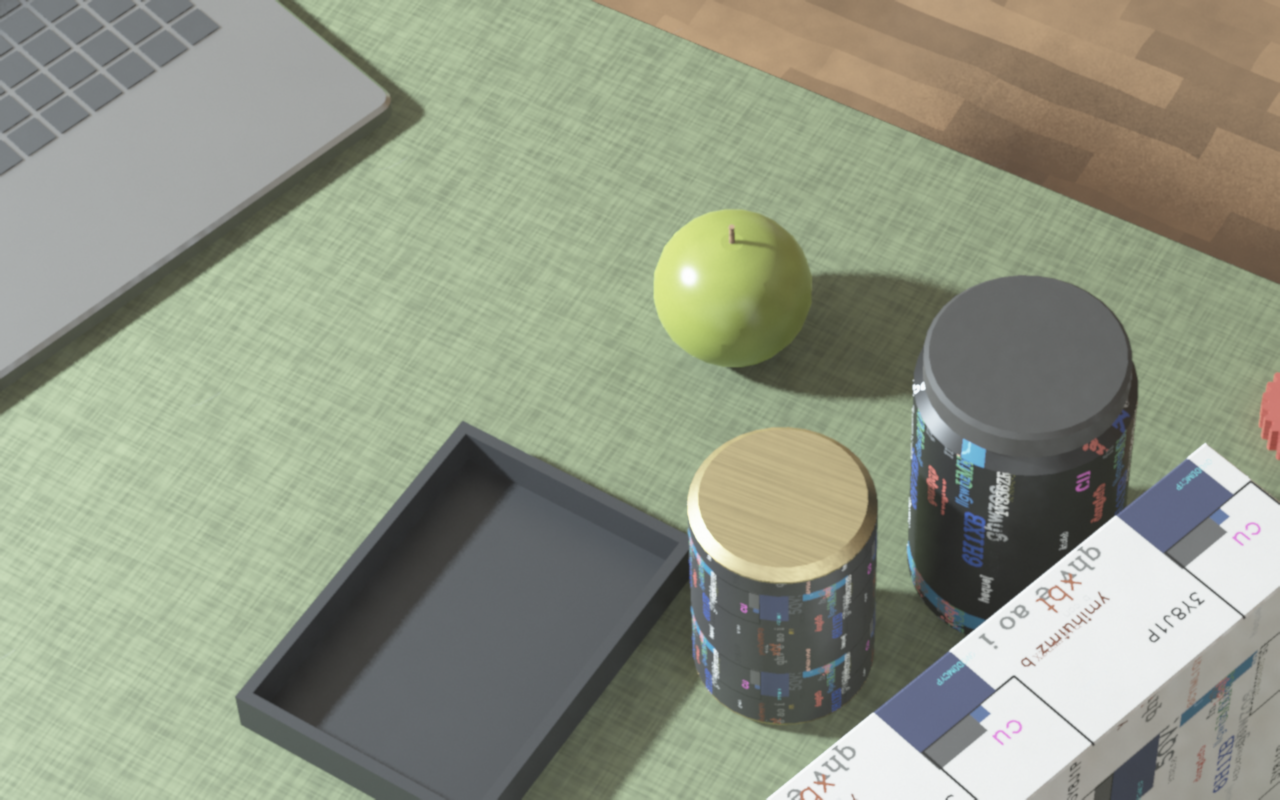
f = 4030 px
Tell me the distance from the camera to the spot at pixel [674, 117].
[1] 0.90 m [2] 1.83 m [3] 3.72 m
[2]

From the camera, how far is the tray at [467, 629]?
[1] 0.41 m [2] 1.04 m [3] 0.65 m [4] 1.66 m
[4]

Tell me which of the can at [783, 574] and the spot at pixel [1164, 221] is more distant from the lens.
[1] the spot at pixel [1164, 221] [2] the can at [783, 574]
[1]

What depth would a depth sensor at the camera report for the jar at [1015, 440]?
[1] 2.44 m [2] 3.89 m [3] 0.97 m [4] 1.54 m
[4]

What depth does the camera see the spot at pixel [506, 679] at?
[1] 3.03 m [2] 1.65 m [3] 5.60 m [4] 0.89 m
[2]

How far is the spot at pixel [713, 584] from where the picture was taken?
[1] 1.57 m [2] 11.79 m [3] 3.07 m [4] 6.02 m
[1]

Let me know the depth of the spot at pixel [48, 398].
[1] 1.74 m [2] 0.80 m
[1]

